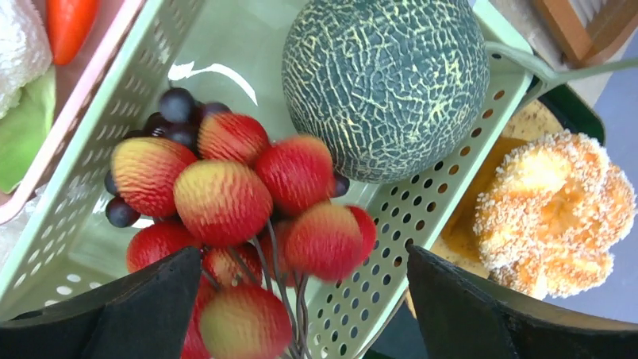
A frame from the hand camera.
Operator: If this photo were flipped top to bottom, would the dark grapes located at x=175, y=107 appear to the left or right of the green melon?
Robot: left
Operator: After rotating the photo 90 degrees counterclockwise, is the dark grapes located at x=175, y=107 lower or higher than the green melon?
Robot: lower
